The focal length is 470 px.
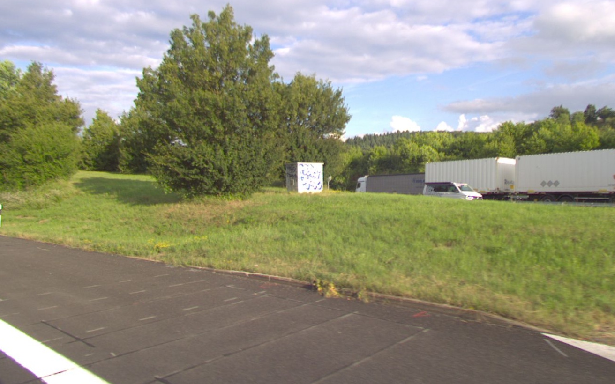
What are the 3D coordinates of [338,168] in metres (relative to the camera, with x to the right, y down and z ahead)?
(2.04, -1.52, 30.79)

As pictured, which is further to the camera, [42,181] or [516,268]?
[42,181]

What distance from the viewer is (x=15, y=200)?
28.6 metres

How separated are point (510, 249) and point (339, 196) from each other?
12.8 m

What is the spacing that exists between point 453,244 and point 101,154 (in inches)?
2112

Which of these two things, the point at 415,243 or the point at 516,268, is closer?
the point at 516,268

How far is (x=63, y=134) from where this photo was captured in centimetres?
3153

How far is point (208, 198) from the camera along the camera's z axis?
1897cm

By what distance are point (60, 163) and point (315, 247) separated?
90.1 ft

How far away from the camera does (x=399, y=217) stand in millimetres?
12720

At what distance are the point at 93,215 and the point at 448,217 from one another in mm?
16341

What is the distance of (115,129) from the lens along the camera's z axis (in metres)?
56.7

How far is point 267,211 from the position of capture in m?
16.5

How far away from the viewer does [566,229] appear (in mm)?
9615

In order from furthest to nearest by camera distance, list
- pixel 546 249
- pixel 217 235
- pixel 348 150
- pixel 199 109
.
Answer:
pixel 348 150
pixel 199 109
pixel 217 235
pixel 546 249

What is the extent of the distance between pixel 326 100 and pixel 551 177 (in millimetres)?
16523

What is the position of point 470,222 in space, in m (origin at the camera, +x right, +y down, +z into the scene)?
(3.90, 0.71, 11.04)

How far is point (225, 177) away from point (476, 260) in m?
11.8

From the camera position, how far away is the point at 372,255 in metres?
8.69

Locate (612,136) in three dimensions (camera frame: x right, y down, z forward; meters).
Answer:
(43.99, -7.86, 65.71)

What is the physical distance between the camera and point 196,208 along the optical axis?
732 inches

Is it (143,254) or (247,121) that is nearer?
(143,254)

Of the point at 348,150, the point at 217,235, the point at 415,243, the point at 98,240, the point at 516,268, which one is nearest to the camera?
the point at 516,268
